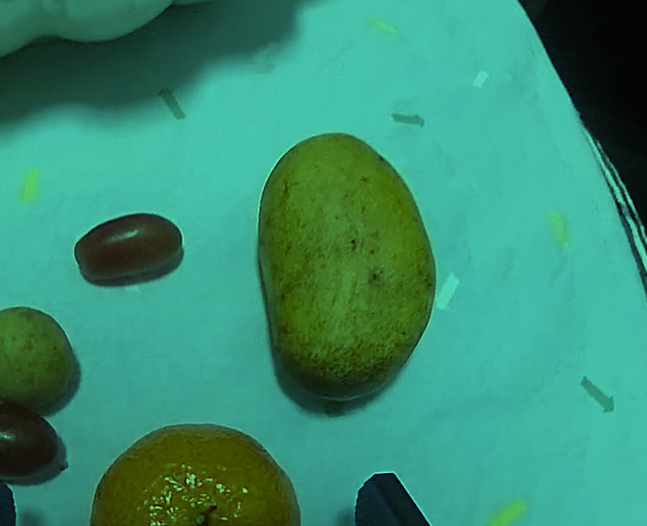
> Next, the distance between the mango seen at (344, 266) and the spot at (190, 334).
0.048 m
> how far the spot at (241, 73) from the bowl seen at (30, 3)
0.089 m
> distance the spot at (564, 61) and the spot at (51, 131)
0.744 m
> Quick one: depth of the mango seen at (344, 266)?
0.144 m
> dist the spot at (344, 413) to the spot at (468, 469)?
0.042 m
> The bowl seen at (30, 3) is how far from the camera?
0.140 m
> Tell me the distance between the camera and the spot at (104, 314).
0.150 m
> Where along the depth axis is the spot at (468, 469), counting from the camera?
0.155 m
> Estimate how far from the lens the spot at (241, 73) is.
0.211 m
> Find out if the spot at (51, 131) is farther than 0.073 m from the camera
yes
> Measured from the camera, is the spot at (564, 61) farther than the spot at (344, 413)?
yes
